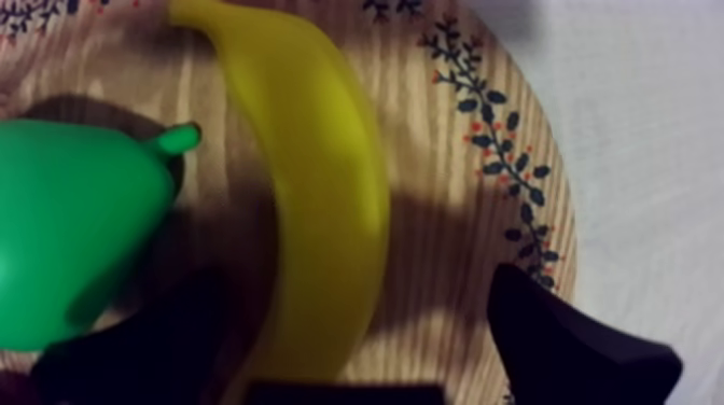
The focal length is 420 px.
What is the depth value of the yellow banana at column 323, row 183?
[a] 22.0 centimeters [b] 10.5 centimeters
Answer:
[b]
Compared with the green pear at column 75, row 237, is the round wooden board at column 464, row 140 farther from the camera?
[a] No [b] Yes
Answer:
[b]
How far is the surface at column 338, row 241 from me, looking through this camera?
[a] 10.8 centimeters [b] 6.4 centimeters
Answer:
[a]
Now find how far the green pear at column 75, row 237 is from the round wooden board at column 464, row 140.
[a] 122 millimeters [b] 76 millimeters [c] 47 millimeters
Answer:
[a]
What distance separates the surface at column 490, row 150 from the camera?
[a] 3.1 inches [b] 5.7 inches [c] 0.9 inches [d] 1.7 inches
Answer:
[b]
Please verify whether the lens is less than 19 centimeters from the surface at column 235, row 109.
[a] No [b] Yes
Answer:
[b]
